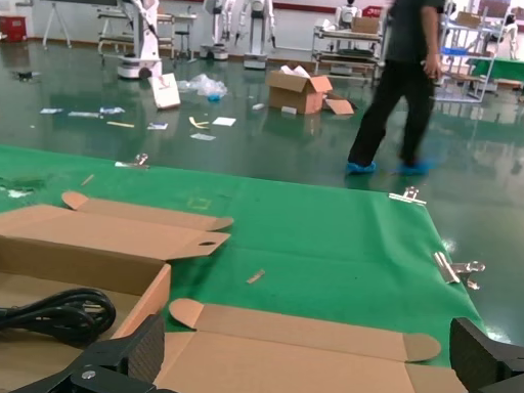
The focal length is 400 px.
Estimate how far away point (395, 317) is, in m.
0.503
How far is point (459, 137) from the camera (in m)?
4.163
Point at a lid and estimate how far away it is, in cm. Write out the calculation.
Pixel: (75, 201)
Edges: (63, 199), (228, 226)
Span in the image = √((228 - 63)² + (226 - 199)²) = 167 px
Actual span ≈ 29.6 cm
Distance from the camera = focal length · actual span / span in the image = 400 · 29.6 / 167 = 70.9 cm
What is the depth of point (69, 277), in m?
0.507
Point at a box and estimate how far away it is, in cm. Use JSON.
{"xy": [112, 247], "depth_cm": 51.1}
